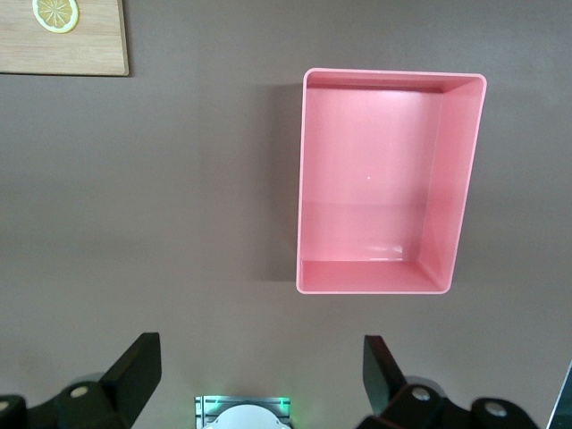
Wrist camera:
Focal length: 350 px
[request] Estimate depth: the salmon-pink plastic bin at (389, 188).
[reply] Depth: 58.8 cm.
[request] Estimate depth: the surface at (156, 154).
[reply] Depth: 55.8 cm.
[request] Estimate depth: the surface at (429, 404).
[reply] Depth: 9.9 cm.
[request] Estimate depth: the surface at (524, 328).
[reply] Depth: 68.1 cm.
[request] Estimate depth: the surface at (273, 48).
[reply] Depth: 51.9 cm.
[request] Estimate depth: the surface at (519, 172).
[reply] Depth: 58.8 cm.
